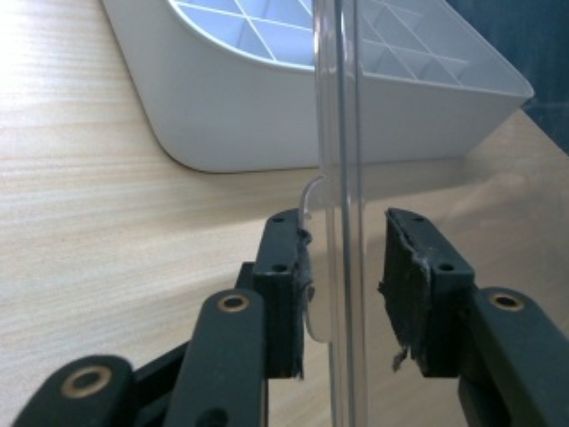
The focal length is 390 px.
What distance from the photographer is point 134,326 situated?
15.4cm

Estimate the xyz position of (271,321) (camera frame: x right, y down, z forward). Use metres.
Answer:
(-0.002, 0.021, 0.076)

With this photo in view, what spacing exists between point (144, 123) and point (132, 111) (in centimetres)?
1.1

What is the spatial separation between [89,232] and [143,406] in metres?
0.125

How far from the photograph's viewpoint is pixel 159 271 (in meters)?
0.172

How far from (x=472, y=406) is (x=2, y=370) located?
140 mm

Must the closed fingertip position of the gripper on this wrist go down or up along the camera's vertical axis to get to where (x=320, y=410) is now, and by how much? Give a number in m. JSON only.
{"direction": "down", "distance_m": 0.075}

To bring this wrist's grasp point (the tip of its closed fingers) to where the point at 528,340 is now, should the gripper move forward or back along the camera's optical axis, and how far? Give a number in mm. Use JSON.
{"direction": "back", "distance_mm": 56}

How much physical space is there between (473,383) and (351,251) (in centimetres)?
3.4

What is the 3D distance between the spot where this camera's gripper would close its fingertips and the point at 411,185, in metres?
0.060

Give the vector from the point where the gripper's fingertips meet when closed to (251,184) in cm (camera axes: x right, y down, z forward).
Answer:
(-3.7, -2.5, 11.3)

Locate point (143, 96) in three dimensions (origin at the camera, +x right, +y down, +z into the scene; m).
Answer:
(-0.076, -0.063, 0.216)

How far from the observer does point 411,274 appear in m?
0.081

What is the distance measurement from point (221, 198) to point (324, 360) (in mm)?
98

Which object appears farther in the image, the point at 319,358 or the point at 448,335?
the point at 319,358

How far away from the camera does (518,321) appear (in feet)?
0.201

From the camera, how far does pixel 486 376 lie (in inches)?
2.45

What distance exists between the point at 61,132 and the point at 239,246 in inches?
4.07

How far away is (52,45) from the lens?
0.233m

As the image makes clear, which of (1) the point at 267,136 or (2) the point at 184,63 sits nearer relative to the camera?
(2) the point at 184,63

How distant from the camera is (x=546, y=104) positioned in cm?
19.8

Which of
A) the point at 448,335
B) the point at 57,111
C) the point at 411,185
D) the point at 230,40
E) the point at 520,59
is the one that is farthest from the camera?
the point at 230,40

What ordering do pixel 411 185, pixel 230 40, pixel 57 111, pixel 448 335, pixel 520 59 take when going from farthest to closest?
pixel 230 40 → pixel 57 111 → pixel 520 59 → pixel 411 185 → pixel 448 335

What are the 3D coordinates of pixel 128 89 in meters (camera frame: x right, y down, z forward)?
(-0.091, -0.073, 0.235)

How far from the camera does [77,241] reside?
166 millimetres

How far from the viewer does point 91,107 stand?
0.215 meters
